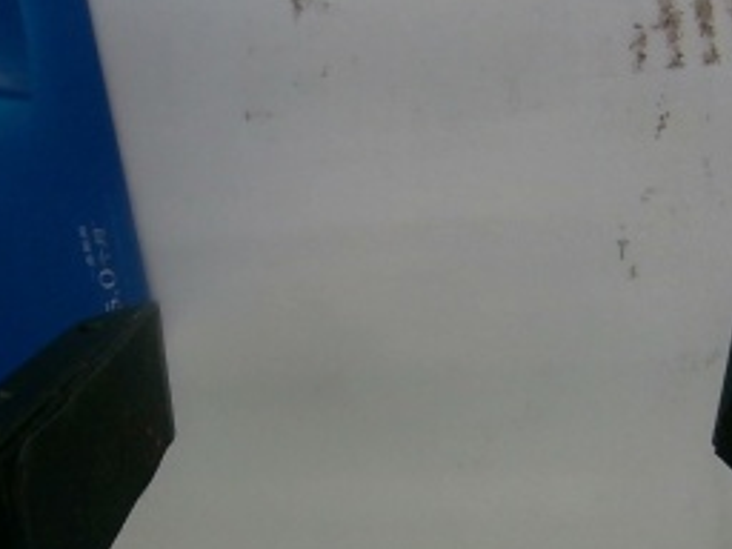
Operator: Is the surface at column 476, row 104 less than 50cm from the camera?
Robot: yes
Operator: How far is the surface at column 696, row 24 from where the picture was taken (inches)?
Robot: 8.1in.
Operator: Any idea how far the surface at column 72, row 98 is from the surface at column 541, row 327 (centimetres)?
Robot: ~18.4cm
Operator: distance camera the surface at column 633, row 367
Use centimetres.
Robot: It's about 23.5cm away.
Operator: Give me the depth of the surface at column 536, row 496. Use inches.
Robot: The surface at column 536, row 496 sits about 9.9in away.
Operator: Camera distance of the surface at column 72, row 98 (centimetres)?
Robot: 20.9cm or so.
